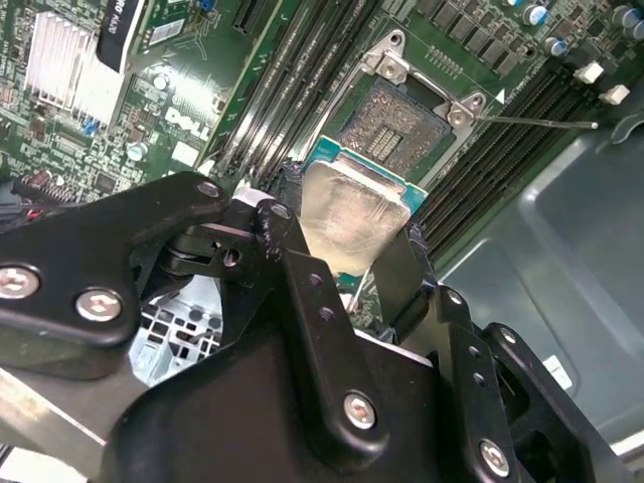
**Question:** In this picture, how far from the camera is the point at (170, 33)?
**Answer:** About 0.16 m

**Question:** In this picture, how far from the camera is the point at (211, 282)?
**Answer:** About 0.31 m

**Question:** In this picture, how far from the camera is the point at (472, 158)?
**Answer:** About 0.23 m

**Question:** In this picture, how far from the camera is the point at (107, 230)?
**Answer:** About 0.07 m

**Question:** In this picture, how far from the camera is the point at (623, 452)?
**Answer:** About 0.14 m

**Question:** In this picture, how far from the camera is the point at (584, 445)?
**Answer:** About 0.08 m

